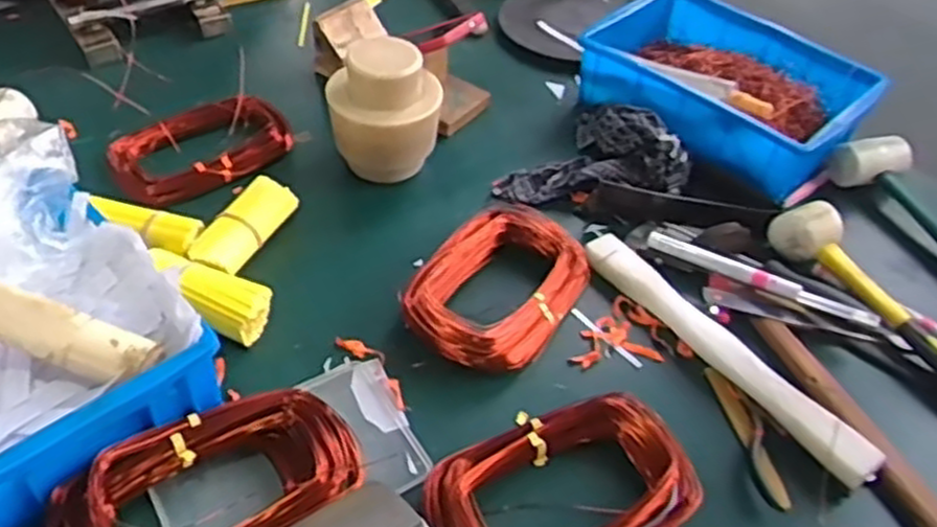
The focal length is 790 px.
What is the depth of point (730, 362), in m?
0.659
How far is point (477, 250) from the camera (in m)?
0.677
